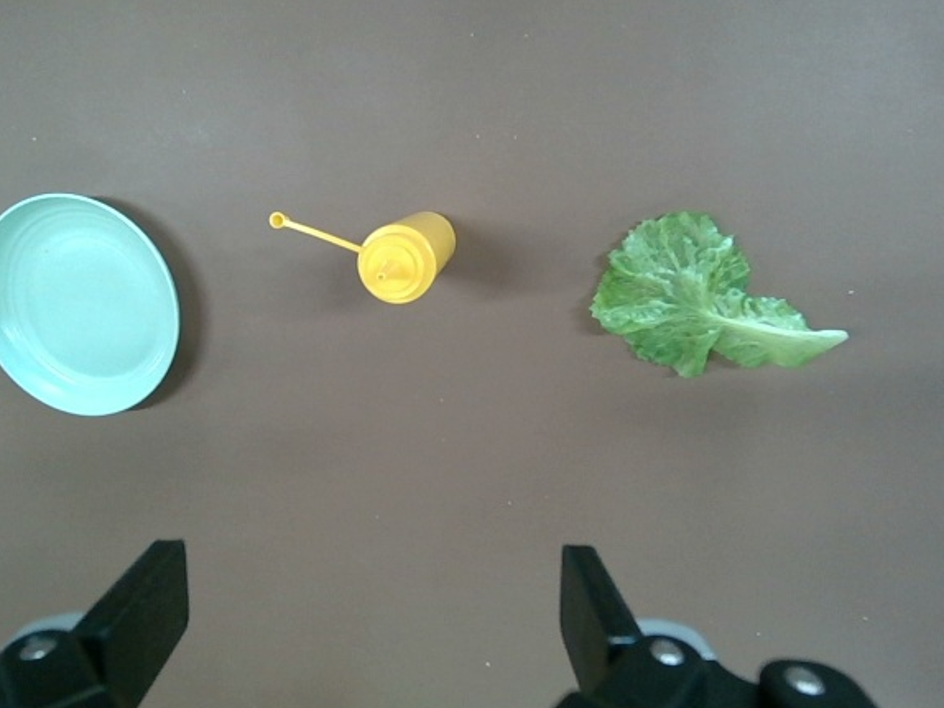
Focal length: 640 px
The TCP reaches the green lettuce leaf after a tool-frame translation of 20.2 centimeters right, 4.7 centimeters up and 32.1 centimeters forward.
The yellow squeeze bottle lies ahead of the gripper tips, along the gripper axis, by 21.5 centimeters.
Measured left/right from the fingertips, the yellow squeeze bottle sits 0.3 centimeters right.
